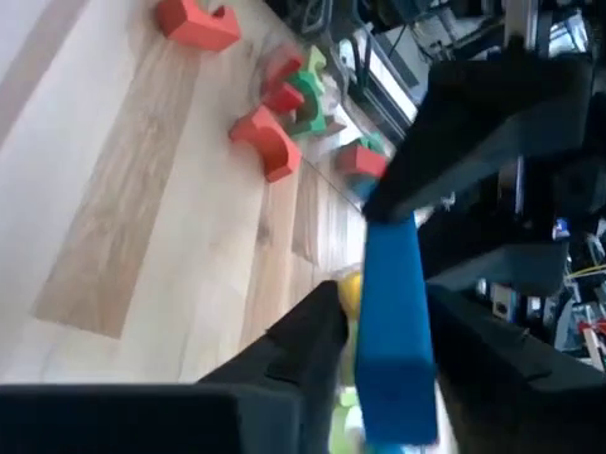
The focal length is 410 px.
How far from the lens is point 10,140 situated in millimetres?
232

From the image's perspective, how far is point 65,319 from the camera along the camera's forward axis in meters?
0.225

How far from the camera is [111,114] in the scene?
0.928 ft

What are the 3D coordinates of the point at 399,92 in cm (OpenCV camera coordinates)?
(15.5, -21.4, 64.0)

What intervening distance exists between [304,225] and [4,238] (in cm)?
24.9

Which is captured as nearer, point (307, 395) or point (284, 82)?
point (307, 395)

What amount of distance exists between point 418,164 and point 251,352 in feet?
0.279

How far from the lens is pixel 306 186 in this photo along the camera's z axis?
0.435 meters

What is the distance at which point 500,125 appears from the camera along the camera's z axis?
0.126 meters

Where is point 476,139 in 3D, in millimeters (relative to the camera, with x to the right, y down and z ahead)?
(56, -28, 128)

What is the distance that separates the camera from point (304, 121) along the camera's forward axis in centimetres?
42.6

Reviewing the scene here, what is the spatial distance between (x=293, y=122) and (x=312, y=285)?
168 mm

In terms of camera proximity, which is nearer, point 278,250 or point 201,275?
point 201,275

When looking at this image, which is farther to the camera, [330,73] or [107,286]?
[330,73]

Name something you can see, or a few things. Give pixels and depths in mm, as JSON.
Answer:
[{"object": "bar", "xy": [393, 303], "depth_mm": 86}]

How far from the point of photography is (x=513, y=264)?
14.9 centimetres

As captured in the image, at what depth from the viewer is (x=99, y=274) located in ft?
0.805

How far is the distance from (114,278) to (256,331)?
116 millimetres
